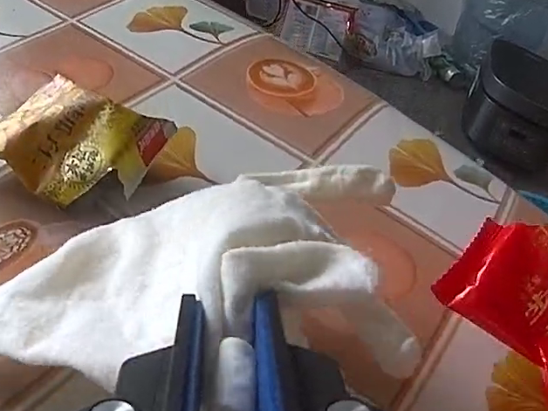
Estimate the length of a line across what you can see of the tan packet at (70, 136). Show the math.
True span ≈ 5.2 cm
Endpoints: (40, 195), (93, 93)
Apparent span = √((93 - 40)² + (195 - 93)²) = 115 px
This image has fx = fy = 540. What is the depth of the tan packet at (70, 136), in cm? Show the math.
Distance from the camera = focal length · true span / apparent span = 540 · 5.2 / 115 = 24.4 cm
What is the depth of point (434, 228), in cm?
25.6
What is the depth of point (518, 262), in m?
0.171
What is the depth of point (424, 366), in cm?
19.9
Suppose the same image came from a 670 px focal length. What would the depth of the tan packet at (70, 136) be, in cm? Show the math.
Distance from the camera = focal length · true span / apparent span = 670 · 5.2 / 115 = 30.3 cm
